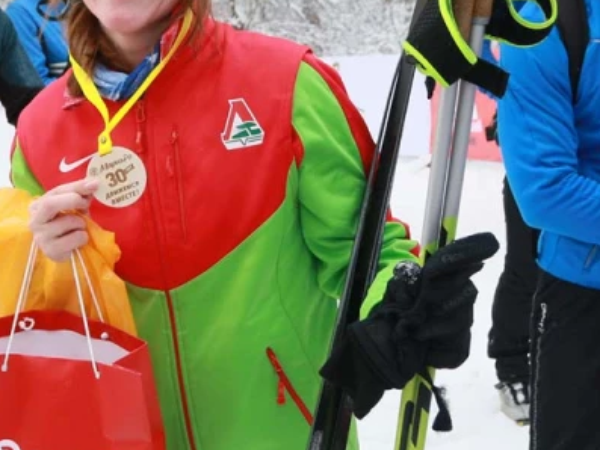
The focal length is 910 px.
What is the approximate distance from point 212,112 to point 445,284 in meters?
0.54

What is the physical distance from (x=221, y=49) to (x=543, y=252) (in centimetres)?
100

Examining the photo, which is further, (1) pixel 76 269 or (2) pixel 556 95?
(2) pixel 556 95

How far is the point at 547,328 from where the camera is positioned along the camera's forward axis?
215cm

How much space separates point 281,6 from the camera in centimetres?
1398

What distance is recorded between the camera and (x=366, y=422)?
14.5 ft

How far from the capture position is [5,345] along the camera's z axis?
1.49 m

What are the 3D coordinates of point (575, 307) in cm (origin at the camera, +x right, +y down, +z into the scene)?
(64, 19, 209)

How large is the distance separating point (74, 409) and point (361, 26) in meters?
15.1

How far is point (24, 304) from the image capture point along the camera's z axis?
61.4 inches

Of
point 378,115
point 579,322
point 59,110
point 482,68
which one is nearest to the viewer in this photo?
point 482,68

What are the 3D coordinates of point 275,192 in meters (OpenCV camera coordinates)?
(-0.04, -0.06, 1.59)

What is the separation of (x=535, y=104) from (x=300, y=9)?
12.3 metres

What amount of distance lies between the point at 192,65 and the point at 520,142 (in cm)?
81

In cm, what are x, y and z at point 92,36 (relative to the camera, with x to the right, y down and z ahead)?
(-39, -35, 171)

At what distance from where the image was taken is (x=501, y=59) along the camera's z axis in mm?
2057

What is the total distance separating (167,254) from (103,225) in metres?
0.14

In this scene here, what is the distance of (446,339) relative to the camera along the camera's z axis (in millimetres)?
1353

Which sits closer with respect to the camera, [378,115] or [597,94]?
[597,94]

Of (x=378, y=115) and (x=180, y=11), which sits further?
(x=378, y=115)

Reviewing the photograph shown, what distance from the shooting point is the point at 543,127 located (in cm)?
199

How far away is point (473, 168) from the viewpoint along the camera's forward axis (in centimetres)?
1019

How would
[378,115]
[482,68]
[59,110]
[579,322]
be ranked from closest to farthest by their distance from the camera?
[482,68] → [59,110] → [579,322] → [378,115]
